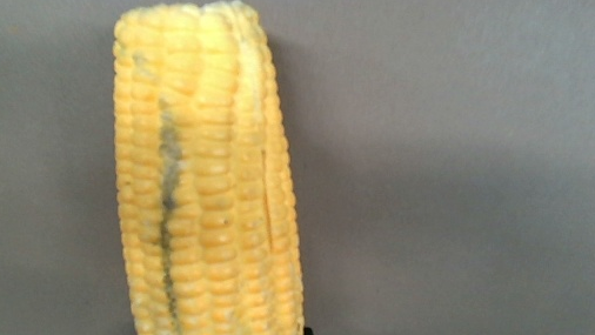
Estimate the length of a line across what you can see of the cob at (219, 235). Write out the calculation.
Real span ~ 4.7 cm
Endpoints: (124, 244), (297, 228)
Span in pixels = sqrt((297 - 124)**2 + (244 - 228)**2) = 174 px
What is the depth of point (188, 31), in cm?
11.1
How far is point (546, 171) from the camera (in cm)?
15.3
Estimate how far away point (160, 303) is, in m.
0.117
